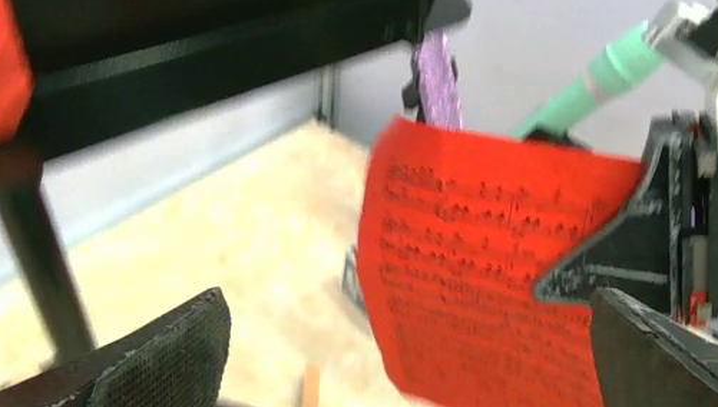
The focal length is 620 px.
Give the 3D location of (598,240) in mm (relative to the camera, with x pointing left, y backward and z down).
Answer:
(-130, -325, 20)

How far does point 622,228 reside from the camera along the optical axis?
31.6 cm

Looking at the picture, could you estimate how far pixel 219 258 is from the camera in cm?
76.6

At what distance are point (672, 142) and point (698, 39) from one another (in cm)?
4.9

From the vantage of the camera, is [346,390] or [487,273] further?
[346,390]

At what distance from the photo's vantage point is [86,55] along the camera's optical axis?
19.3 cm

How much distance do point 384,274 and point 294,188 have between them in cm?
49.4

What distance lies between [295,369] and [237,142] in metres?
0.41

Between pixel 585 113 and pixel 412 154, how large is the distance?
27.6cm

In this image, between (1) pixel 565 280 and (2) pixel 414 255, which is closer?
(1) pixel 565 280

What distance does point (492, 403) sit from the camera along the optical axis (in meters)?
0.41

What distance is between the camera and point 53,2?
0.18 m

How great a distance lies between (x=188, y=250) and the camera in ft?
2.54

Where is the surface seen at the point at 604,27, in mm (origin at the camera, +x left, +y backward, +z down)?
(-285, -704, -204)

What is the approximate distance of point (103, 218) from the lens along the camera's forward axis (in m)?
0.80

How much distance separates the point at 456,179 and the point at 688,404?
0.879ft

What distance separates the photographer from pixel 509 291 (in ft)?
1.19

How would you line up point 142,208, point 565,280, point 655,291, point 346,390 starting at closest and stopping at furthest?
1. point 655,291
2. point 565,280
3. point 346,390
4. point 142,208

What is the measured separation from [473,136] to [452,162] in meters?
0.02

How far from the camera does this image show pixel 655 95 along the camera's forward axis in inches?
27.45

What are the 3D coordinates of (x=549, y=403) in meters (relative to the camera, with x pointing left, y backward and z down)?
(-0.123, -0.385, 0.129)

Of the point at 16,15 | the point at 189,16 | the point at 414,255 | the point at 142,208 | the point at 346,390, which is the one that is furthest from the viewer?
the point at 142,208

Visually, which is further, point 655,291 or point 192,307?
point 655,291
